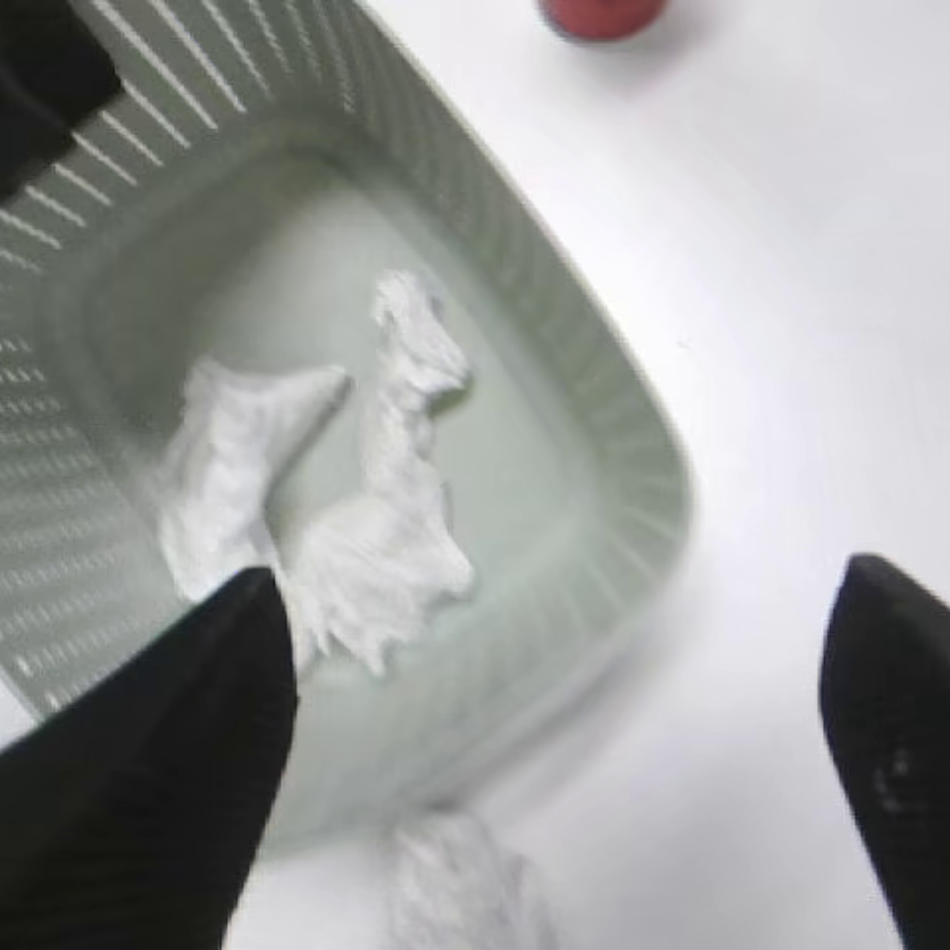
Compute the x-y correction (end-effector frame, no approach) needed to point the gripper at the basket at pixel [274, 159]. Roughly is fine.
Getting the TCP in line with the basket at pixel [274, 159] takes 10 cm left and 2 cm up.
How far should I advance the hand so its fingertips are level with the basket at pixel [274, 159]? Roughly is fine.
Depth-wise, along the approach, the basket at pixel [274, 159] lies in front of the fingers by 28 cm.
